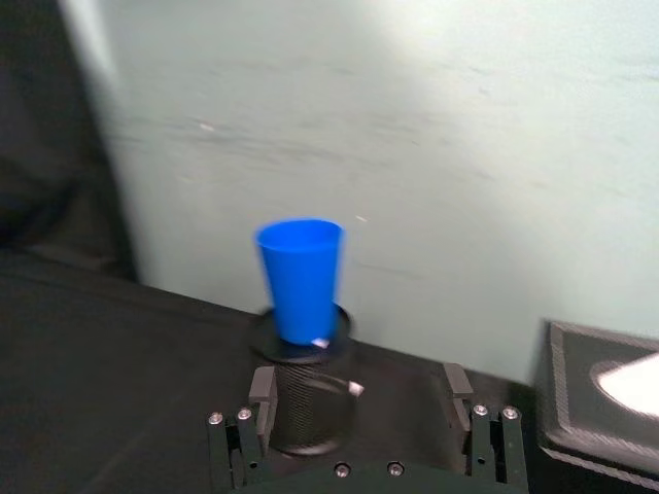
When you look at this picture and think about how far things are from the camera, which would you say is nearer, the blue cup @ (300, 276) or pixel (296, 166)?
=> The blue cup @ (300, 276)
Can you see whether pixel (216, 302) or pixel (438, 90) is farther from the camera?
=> Pixel (216, 302)
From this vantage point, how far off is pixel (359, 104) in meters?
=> Around 0.624 metres
